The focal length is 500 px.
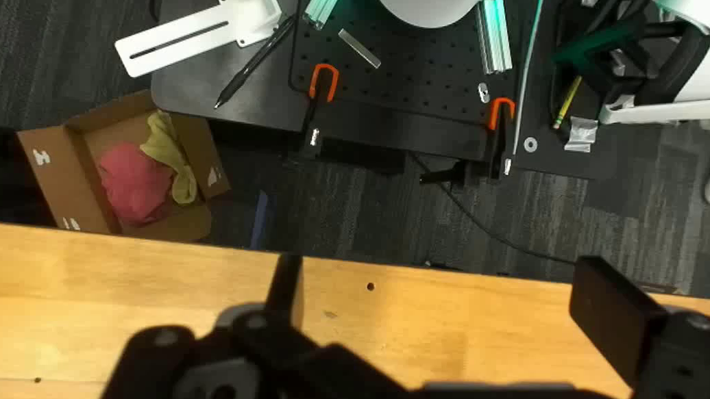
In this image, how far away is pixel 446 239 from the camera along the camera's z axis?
159.3 cm

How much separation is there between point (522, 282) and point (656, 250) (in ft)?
4.85

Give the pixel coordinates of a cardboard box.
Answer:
(59, 181)

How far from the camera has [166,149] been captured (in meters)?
1.34

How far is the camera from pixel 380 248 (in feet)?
5.04

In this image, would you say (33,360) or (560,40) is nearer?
(33,360)

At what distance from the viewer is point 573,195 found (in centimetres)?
171.6

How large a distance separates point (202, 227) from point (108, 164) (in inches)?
12.05

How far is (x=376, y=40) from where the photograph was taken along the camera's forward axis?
0.59 metres

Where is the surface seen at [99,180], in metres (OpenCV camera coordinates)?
(-0.654, -0.049, 1.275)

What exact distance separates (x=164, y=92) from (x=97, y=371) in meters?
0.30

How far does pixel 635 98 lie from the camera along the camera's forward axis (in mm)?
565

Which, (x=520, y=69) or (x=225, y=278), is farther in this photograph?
(x=520, y=69)

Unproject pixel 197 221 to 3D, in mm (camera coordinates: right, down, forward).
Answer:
(-410, 57, 1296)

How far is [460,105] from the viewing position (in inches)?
24.44

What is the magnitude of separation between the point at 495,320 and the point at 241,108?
0.39 metres

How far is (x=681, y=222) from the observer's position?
1825 millimetres

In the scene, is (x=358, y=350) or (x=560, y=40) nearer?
(x=358, y=350)
